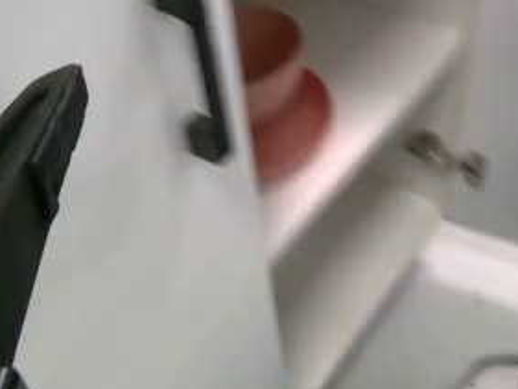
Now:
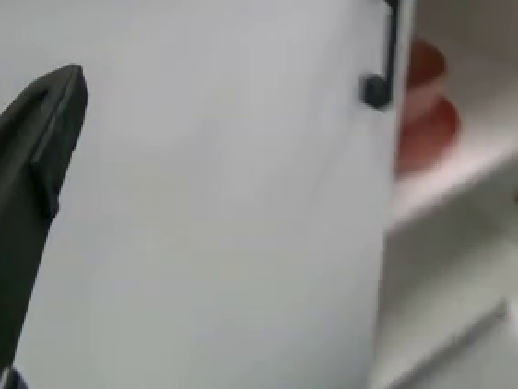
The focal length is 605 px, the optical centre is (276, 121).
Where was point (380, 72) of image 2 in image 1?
[203, 109]
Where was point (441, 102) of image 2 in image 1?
[304, 75]
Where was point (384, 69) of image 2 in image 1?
[206, 104]
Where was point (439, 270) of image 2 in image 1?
[342, 243]
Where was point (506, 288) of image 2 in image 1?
[413, 244]
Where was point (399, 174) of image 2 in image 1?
[266, 187]
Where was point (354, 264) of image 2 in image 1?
[239, 326]
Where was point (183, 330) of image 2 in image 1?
out of view
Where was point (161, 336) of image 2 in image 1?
out of view
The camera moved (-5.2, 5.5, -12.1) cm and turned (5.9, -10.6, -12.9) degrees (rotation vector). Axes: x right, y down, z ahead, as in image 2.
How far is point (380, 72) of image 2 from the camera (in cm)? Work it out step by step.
Same point in image 1: (203, 109)
Lens distortion: small
Corrected for the turn = (203, 109) rotated by (-5.9, 10.6, 12.9) degrees = (312, 168)
Parallax in y = 168 - 72 = 96 px
Pixels from centre = 168 - 121 = 47 px
Depth = (focal length * move down - pixels from centre * move ahead) / parallax = (605 * 5.5 - 47 * (-12.1)) / 96 = (3327.5 - (-568.7)) / 96 = 3896.2 / 96 = 40.6 cm
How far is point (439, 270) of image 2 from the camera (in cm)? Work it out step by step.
Same point in image 1: (342, 243)
Lens distortion: small
Corrected for the turn = (342, 243) rotated by (-5.9, 10.6, 12.9) degrees = (423, 340)
Parallax in y = 340 - 270 = 70 px
Pixels from centre = 340 - 121 = 219 px
Depth = (focal length * move down - pixels from centre * move ahead) / parallax = (605 * 5.5 - 219 * (-12.1)) / 70 = (3327.5 - (-2649.9)) / 70 = 5977.4 / 70 = 85.4 cm
